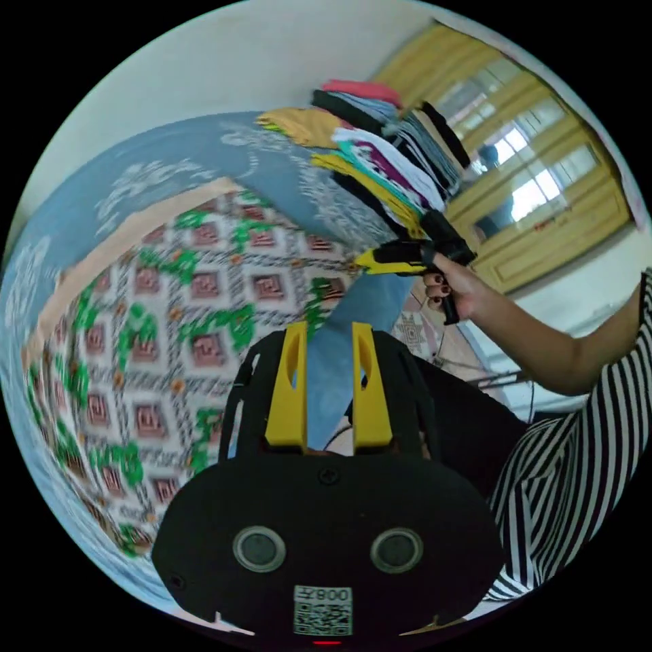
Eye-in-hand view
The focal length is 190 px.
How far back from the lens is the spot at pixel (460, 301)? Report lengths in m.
0.253 meters
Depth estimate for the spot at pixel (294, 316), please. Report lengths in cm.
28.5 centimeters
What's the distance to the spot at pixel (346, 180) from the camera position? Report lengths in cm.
45.8 centimeters
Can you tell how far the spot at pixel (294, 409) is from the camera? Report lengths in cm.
7.2 centimeters
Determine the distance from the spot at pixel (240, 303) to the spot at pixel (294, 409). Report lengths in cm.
23.0 centimeters
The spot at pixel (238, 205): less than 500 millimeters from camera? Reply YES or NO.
YES
